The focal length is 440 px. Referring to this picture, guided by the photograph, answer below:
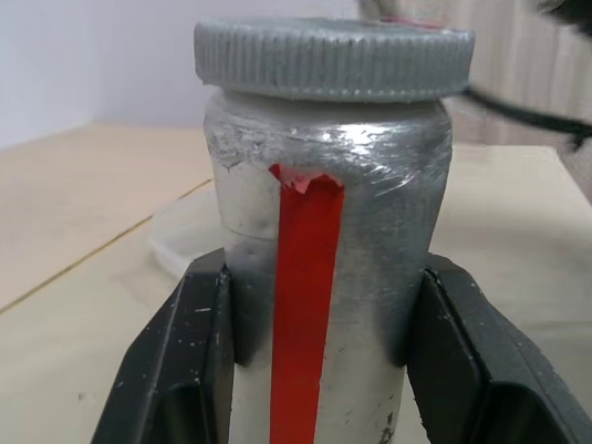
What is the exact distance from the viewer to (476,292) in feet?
0.249

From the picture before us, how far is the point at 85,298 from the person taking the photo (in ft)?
0.889

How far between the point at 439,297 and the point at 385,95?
3.5 centimetres

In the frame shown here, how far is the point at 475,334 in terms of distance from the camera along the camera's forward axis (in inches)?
2.59

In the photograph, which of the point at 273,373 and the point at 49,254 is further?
the point at 49,254

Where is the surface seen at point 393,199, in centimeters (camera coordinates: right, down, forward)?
(1.5, -0.3, 6.7)

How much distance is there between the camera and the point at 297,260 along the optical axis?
0.067m

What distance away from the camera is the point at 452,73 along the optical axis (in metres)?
0.065

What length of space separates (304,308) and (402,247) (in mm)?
18

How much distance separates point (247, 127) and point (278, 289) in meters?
0.026

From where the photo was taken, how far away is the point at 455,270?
8.3 cm

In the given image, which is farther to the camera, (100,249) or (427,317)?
(100,249)

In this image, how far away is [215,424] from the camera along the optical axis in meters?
0.062

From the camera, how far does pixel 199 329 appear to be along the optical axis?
0.066 m

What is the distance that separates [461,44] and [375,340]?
5.0cm

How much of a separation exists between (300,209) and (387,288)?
2.1 centimetres

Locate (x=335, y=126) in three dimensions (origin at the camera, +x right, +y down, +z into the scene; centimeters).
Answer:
(0.6, -1.4, 6.3)

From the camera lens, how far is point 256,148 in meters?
0.066

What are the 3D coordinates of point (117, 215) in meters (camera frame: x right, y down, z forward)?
(-0.163, -0.006, 0.392)

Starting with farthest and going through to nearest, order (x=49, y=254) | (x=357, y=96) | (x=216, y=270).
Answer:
(x=49, y=254) → (x=216, y=270) → (x=357, y=96)

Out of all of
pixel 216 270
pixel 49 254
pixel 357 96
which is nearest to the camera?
pixel 357 96

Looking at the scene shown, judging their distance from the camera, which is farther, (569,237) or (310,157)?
(569,237)
